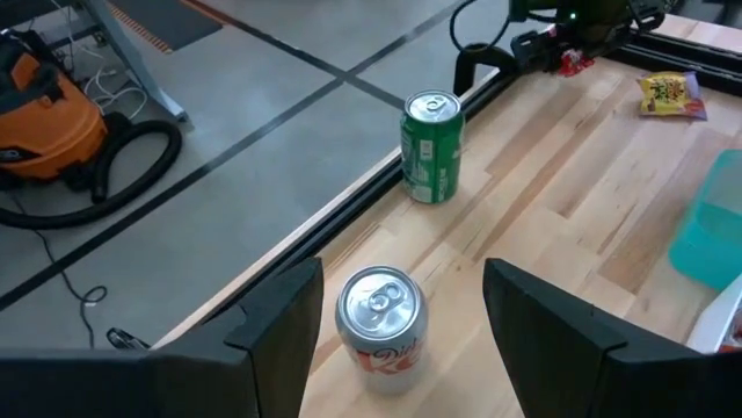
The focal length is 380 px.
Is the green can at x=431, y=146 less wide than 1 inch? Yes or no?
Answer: no
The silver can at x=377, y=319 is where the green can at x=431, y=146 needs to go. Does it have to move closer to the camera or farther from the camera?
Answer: closer
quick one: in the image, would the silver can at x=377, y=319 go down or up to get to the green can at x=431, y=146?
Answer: up
